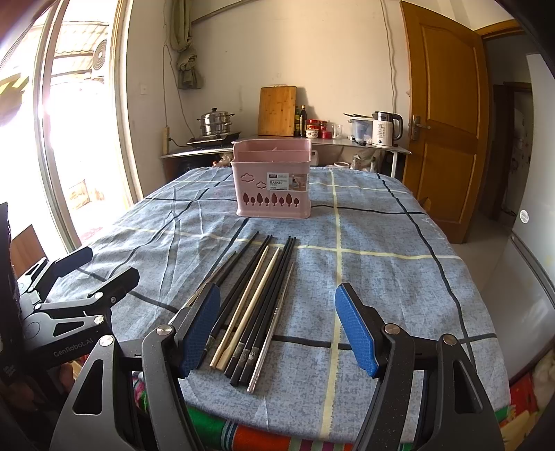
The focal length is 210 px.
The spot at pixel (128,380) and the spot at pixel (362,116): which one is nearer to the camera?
The spot at pixel (128,380).
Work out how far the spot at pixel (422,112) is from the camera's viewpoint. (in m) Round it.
1.0 m.
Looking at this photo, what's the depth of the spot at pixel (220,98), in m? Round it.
1.6 m.
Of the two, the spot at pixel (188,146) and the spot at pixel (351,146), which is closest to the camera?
The spot at pixel (351,146).
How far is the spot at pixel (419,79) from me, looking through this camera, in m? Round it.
0.9 m.
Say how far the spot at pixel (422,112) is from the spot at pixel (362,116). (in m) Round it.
0.5 m.
